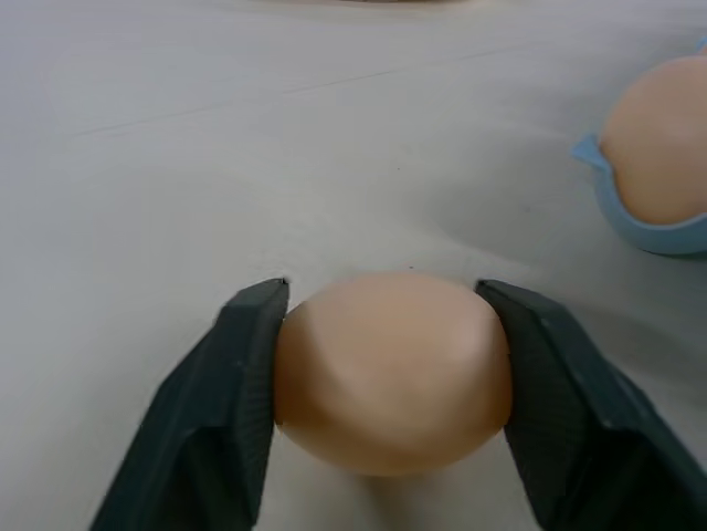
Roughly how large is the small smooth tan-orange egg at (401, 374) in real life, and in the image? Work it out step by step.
Actual size: about 4.2 cm
Edges: (275, 374), (509, 374)
Size in pixels = 509 - 275 = 234 px
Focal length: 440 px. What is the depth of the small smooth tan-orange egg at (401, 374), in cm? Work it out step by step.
Distance = focal length * actual size / size in pixels = 440 * 4.2 / 234 = 7.9 cm
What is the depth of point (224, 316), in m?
0.075
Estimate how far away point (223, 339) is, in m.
0.069
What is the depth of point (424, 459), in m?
0.072
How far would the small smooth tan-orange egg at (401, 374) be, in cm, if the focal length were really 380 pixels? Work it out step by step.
Distance = focal length * actual size / size in pixels = 380 * 4.2 / 234 = 6.8 cm
